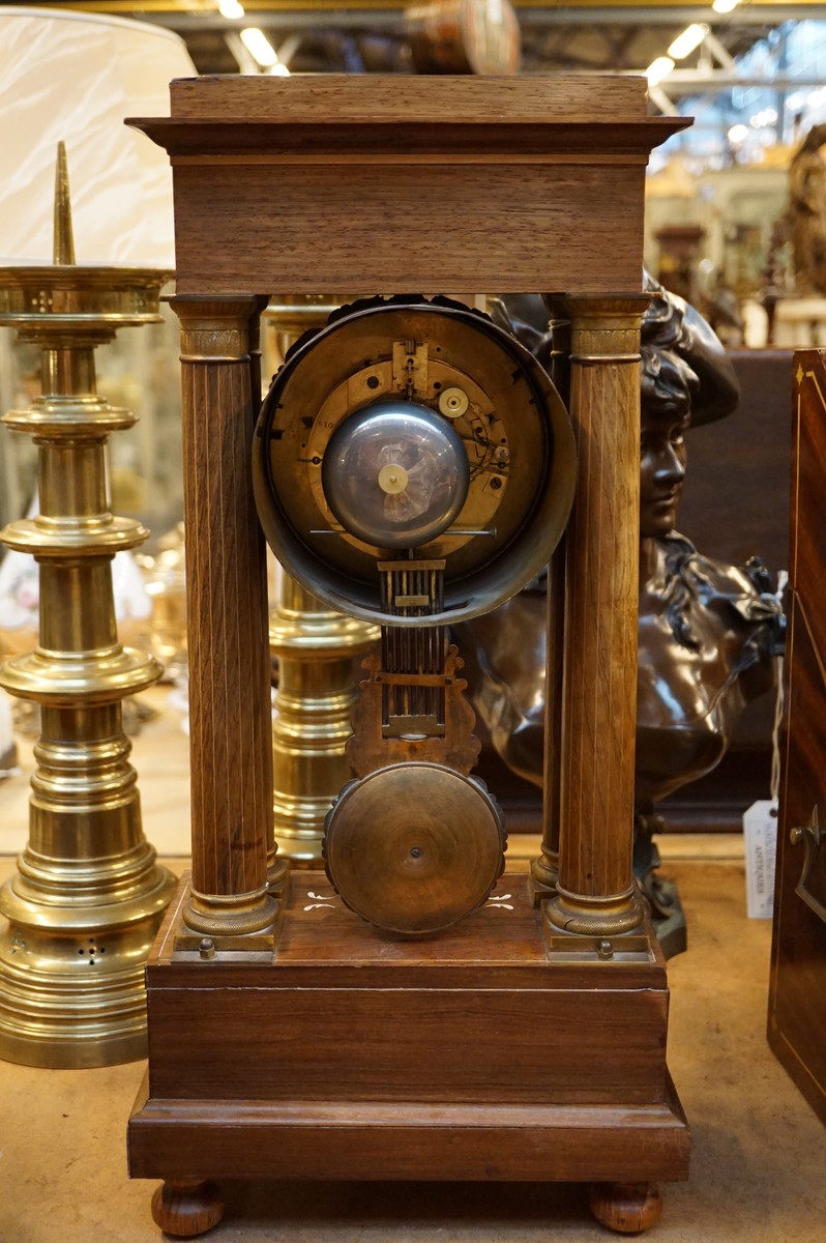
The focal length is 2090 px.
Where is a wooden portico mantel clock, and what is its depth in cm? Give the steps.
Position in the image: (408, 546)
Endpoints: (408, 85), (408, 1173)
Size in pixels = 1173 − 85 = 1088 px
True size ≈ 46.8 cm
Depth = focal length × true size / size in pixels = 2090 × 46.8 / 1088 = 89.9 cm
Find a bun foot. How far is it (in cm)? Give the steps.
Position in the image: (626, 1206)
Endpoints: (590, 1201), (660, 1210)
Size in pixels = √((660 − 590)² + (1210 − 1201)²) = 71 px
True size ≈ 3.1 cm
Depth = focal length × true size / size in pixels = 2090 × 3.1 / 71 = 91.3 cm
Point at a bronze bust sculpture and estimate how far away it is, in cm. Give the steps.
Position in the image: (676, 598)
Endpoints: (666, 294), (671, 951)
Size in pixels = √((671 − 666)² + (951 − 294)²) = 657 px
True size ≈ 35.4 cm
Depth = focal length × true size / size in pixels = 2090 × 35.4 / 657 = 112.6 cm
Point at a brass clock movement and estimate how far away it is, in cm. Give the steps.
Position in the image: (412, 555)
Endpoints: (412, 297), (417, 933)
Size in pixels = √((417 − 412)² + (933 − 297)²) = 636 px
True size ≈ 27.2 cm
Depth = focal length × true size / size in pixels = 2090 × 27.2 / 636 = 89.4 cm
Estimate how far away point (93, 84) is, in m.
1.001
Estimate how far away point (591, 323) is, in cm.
86.9
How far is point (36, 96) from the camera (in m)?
0.993
